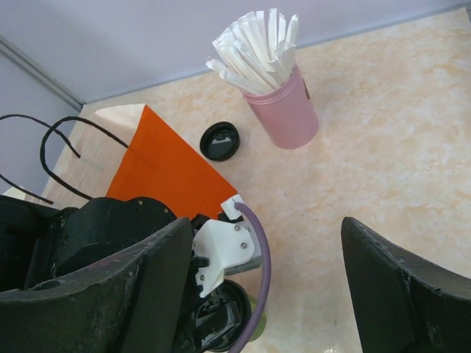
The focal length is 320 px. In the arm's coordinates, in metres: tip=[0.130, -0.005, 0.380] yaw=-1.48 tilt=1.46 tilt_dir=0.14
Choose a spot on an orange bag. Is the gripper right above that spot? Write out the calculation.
Orange bag: at (165, 173)
Going straight down, the gripper lands at: (365, 330)
Error right in the picture ≈ -0.226 m
Error up in the picture ≈ 0.189 m
Picture right, in the arm's axes = (cos(yaw), sin(yaw)) = (cos(-1.48), sin(-1.48)) = (0.091, -0.996)
Picture up, in the arm's axes = (-sin(yaw), cos(yaw)) = (0.996, 0.091)
Move = error right × picture right + error up × picture up = -0.226 × (0.091, -0.996) + 0.189 × (0.996, 0.091) = (0.168, 0.242) m
Target = tip + move = (0.130, -0.005) + (0.168, 0.242) = (0.298, 0.237) m
Distance to move = √(0.168² + 0.242²) = 0.295 m
Lined up (within 0.02 m)? 0.295 ≥ 0.02, so no
